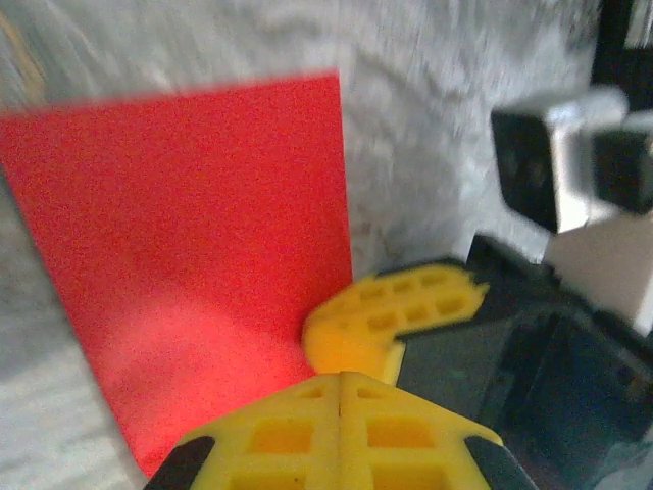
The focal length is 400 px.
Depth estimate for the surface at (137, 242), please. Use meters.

0.099 meters.

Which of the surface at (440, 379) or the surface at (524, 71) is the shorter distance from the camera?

The surface at (440, 379).

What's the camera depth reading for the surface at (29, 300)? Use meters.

0.086 meters.

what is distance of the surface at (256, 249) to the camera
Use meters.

0.126 meters.

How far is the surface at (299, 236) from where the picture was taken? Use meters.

0.138 meters.

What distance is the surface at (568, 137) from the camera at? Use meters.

0.113 meters.

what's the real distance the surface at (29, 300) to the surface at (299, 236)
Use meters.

0.077 meters.

